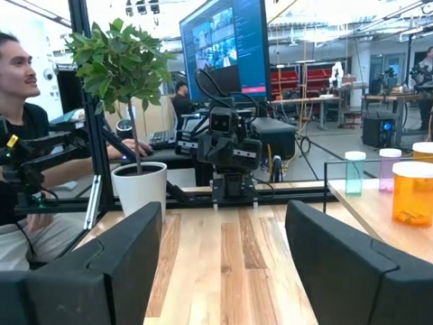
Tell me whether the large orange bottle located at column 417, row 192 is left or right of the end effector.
right
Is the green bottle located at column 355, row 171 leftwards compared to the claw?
no
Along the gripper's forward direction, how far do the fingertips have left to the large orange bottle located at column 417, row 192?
18.9 cm
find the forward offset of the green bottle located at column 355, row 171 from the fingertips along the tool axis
30.2 cm
